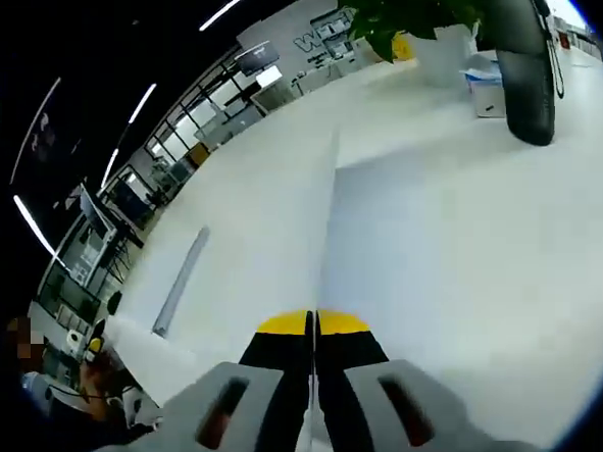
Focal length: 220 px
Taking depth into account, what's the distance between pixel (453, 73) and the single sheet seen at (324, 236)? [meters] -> Roughly 0.408 m.
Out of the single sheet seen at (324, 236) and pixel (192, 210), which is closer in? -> I'd say the single sheet seen at (324, 236).
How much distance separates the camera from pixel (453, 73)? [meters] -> The camera is 0.257 m from pixel (453, 73).
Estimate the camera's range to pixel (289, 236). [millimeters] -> Maybe 251 mm.
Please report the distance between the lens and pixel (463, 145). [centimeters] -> The depth is 18.3 cm.
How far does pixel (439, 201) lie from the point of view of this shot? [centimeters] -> Approximately 16.4 cm.
